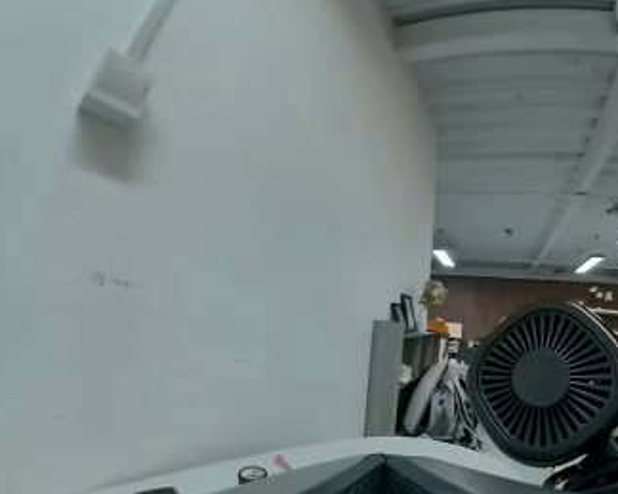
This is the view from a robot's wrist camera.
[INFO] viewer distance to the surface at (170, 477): 0.383 meters
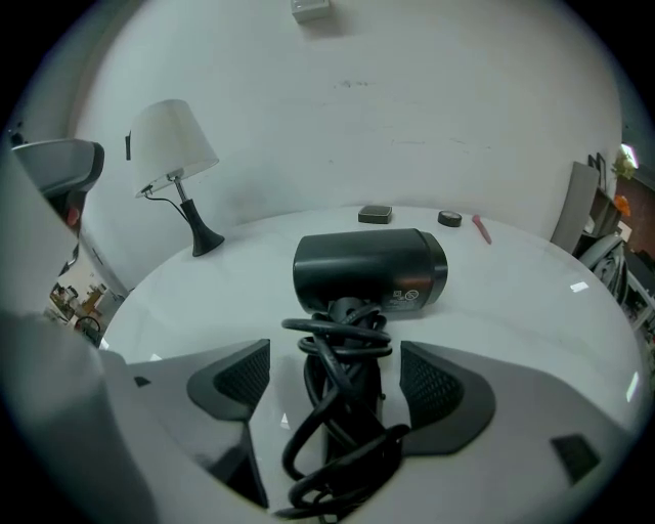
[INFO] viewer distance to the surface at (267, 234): 0.348 meters
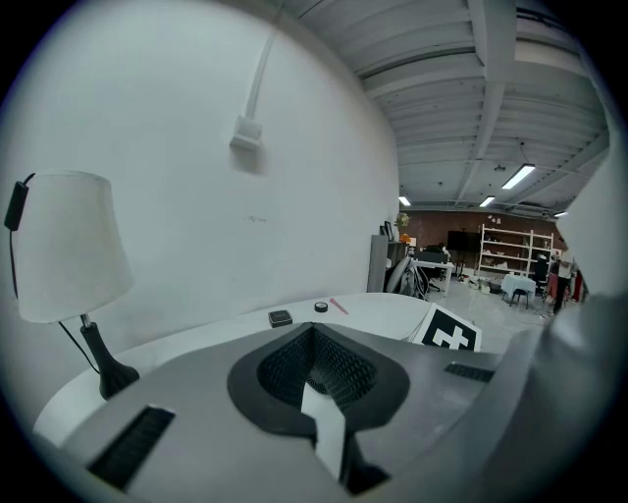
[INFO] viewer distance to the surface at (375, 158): 1.092 meters
